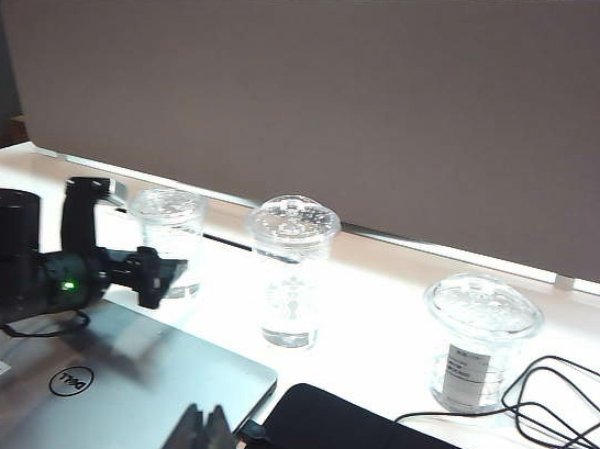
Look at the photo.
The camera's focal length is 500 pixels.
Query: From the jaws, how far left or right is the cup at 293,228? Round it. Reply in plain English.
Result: Looks like 4 cm right.
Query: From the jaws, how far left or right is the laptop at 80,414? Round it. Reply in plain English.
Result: Looks like 15 cm left.
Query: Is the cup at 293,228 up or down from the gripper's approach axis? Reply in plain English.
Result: Shift down.
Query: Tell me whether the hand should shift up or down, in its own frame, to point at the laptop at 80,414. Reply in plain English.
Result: You'd move down.
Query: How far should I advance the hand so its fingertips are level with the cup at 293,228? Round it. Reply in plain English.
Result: 35 cm along the approach axis.
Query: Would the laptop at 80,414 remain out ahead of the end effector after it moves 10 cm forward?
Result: yes
